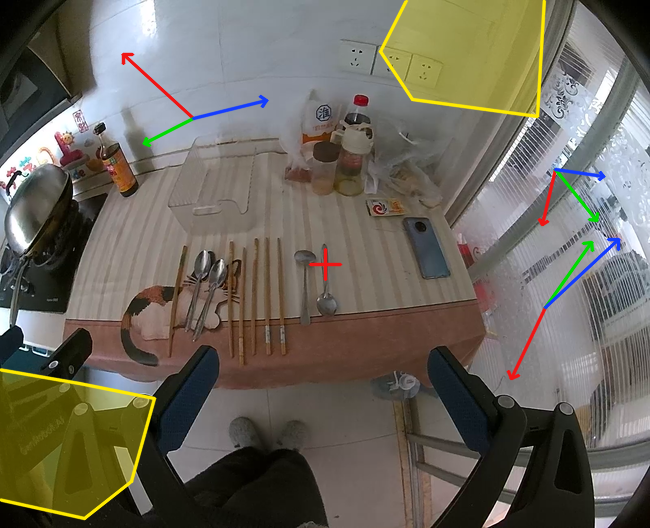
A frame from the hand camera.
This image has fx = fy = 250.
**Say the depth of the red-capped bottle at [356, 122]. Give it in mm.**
484 mm from the camera.

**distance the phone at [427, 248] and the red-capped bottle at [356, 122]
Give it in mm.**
Estimated: 327 mm.

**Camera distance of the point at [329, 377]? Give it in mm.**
472 mm or so.

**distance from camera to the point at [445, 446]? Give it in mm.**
About 646 mm.

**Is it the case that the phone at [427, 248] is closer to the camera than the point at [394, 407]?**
yes

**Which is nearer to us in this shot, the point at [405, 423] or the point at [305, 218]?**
The point at [305, 218], I think.

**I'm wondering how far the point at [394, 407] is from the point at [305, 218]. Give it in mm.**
Around 1014 mm, point to point.

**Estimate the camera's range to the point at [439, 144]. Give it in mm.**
About 515 mm from the camera.

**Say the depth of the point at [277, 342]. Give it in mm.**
It's about 417 mm away.

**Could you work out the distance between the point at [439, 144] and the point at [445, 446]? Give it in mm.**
It comes to 943 mm.

